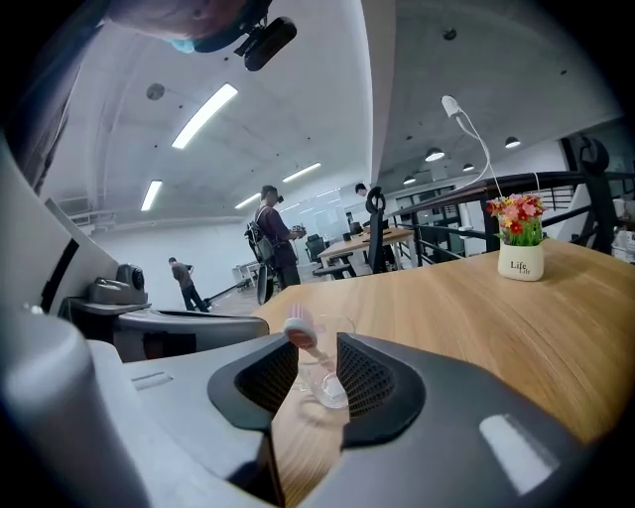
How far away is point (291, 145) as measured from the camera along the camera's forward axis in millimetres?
3479

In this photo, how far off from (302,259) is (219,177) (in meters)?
3.684

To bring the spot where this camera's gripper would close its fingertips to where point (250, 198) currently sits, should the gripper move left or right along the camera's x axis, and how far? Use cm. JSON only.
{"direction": "left", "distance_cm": 216.7}

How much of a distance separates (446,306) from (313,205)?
527.5 cm

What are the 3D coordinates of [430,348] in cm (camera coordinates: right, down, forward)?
(17.0, 14.0, 17.4)

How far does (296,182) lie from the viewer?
16.939 ft

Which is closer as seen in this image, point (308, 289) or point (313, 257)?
point (308, 289)

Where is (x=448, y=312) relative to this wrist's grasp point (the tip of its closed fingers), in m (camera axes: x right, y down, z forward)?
(0.258, 0.053, 0.117)

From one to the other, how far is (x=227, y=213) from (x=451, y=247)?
31.891 ft

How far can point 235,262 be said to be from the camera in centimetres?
544.3

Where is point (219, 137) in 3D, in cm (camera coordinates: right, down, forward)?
(-203.4, -247.8, 230.1)

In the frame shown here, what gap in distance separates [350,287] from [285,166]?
5.131m

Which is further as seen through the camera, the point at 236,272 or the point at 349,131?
the point at 236,272

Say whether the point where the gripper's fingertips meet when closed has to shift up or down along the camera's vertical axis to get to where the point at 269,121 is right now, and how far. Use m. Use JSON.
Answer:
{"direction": "up", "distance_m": 2.855}

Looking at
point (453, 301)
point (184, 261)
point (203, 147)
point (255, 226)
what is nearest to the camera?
point (453, 301)

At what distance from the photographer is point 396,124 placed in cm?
262.9

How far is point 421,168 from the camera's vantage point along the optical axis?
4.346 metres

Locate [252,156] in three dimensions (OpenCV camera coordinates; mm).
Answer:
(-1753, -2701, 3419)

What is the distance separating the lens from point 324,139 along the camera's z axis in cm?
354.2

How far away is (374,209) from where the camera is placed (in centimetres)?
95.2

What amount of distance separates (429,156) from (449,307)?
4277 millimetres

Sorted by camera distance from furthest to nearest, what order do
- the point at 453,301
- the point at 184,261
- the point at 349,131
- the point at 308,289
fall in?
the point at 184,261 > the point at 349,131 > the point at 308,289 > the point at 453,301

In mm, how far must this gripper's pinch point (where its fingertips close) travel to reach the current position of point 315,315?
312

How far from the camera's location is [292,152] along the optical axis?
3.810 meters

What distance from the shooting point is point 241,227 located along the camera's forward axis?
5900 mm

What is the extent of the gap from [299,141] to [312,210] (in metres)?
2.309

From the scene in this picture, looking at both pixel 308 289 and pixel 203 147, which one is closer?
pixel 308 289
